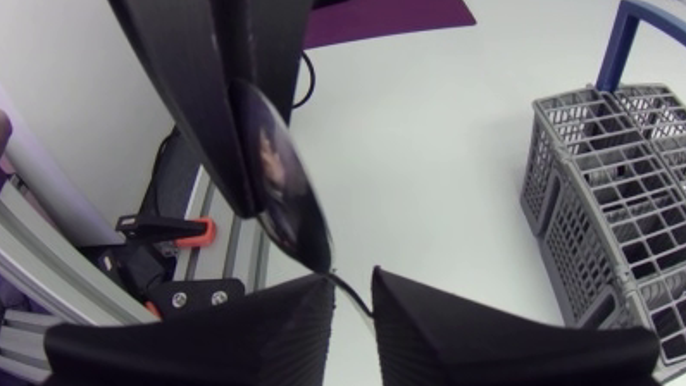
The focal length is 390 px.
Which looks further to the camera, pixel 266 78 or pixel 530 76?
pixel 530 76

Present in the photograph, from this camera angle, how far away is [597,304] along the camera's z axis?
210 mm

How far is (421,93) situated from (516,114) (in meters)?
0.128

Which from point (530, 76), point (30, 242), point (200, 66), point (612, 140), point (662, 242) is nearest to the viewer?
point (200, 66)

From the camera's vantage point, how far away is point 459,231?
1.156ft

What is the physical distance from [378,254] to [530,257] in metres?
0.139

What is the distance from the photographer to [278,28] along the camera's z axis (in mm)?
65

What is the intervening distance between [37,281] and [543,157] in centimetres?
33.4

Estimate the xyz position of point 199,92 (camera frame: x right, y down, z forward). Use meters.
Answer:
(-0.025, -0.017, 0.063)

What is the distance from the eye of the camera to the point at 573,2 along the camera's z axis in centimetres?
60.8

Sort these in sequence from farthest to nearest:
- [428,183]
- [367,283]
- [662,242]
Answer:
1. [428,183]
2. [367,283]
3. [662,242]

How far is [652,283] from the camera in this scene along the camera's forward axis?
0.161 m

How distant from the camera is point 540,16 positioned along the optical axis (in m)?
0.586

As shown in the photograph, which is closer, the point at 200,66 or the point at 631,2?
the point at 200,66

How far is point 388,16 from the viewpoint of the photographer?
2.188 feet

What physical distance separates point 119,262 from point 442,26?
58.6 centimetres

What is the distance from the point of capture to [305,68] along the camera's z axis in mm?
599

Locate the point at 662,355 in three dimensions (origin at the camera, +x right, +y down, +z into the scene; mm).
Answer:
(158, 85, 134)

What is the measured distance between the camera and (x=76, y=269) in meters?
0.164

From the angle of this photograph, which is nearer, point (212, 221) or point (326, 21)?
point (212, 221)

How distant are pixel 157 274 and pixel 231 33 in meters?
0.345

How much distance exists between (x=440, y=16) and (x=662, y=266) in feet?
1.935

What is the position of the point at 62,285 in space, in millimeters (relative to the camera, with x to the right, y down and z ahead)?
(-138, 47, 153)
